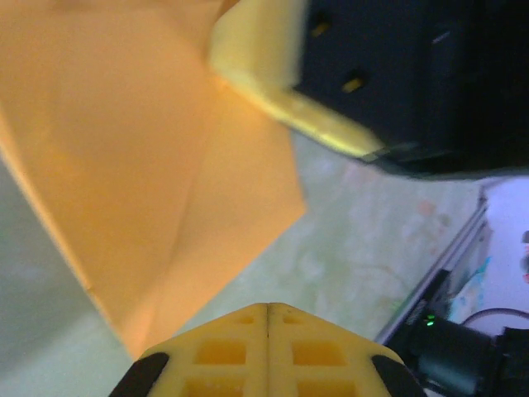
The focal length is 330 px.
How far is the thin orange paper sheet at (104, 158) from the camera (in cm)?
10.4
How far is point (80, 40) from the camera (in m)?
0.083
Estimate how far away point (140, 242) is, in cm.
10.5
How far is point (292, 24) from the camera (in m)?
0.084
